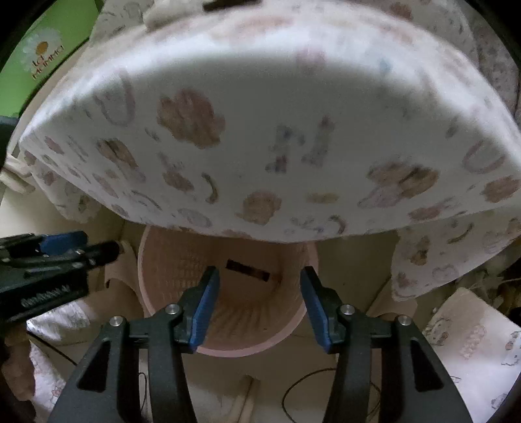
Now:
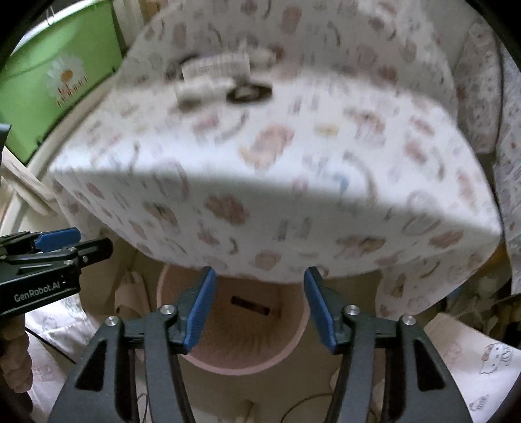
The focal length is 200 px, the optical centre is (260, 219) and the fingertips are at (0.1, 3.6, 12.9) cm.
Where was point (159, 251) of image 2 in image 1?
[133, 210]
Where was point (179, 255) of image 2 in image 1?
[154, 213]
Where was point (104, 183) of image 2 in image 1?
[56, 130]
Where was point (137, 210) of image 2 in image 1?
[94, 156]
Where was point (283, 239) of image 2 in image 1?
[283, 170]
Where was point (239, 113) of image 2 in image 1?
[216, 15]
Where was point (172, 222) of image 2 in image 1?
[129, 162]
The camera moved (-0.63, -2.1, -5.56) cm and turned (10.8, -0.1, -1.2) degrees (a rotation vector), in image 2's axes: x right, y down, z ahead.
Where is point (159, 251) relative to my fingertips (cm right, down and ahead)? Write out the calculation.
Same point in image 1: (133, 210)
Lens distortion: too large to triangulate
Depth by eye ≈ 25.8 cm
Right of the camera ≈ -14.4 cm
Down from the camera ≈ 4.5 cm
Offset = (right, down, depth) - fingertips = (-14.4, 4.5, 25.8) - (0.1, 3.6, 12.9) = (-14.5, 0.9, 12.9) cm
If I closed now, would that point be between the fingertips? no
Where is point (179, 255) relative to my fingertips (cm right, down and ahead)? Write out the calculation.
Same point in image 1: (154, 213)
Lens distortion: too large to triangulate
Depth by eye ≈ 24.8 cm
Right of the camera ≈ -10.8 cm
Down from the camera ≈ 4.9 cm
Offset = (right, down, depth) - fingertips = (-10.8, 4.9, 24.8) - (0.1, 3.6, 12.9) = (-10.9, 1.3, 11.9) cm
If I closed now, would that point be between the fingertips? no
